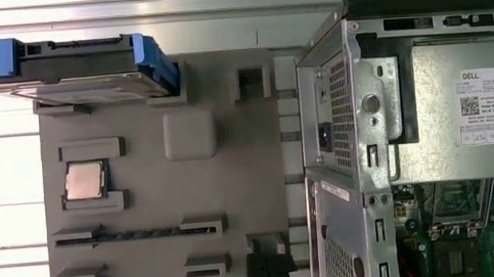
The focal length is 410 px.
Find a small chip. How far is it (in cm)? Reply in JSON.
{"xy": [85, 177], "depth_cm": 35.7}
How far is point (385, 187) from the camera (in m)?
0.207
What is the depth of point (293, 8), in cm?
38.4
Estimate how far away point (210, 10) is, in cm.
38.2
